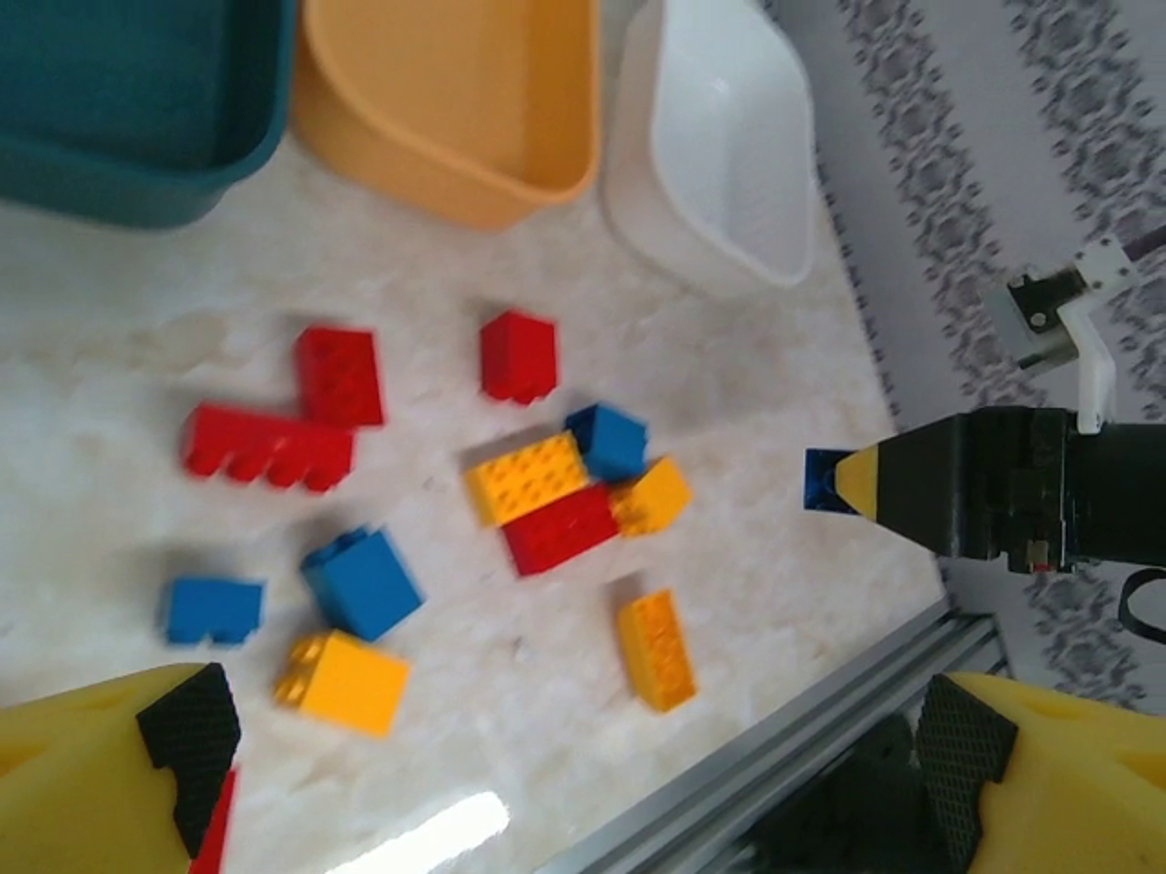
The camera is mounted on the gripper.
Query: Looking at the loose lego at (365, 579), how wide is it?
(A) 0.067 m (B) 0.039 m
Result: B
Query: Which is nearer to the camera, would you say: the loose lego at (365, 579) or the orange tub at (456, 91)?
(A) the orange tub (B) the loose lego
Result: B
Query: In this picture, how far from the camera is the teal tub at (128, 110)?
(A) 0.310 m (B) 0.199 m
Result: A
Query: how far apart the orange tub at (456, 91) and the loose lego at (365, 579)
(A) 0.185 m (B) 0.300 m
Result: B
